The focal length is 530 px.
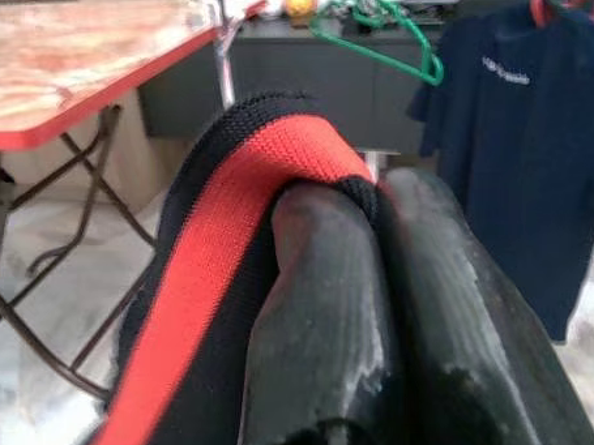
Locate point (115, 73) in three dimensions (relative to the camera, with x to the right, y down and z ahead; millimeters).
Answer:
(-223, -183, 637)

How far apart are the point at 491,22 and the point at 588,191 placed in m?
0.28

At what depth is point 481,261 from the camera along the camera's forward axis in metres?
0.07

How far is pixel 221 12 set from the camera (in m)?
0.82

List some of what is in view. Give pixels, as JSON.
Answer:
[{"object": "red band", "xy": [209, 290]}]

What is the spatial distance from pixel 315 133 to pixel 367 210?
1.6 cm

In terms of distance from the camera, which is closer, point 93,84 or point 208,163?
point 208,163

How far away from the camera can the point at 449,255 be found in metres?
0.07

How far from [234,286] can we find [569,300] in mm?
857

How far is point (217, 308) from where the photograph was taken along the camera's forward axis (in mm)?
97

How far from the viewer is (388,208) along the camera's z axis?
0.288 ft

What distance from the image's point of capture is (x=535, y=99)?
0.74 m

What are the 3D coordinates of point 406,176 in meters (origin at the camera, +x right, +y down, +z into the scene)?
(0.019, -0.008, 0.094)

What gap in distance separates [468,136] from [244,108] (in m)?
0.83

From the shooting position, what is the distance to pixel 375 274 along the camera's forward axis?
68 millimetres

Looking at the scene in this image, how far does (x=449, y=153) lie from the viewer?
88.6 cm
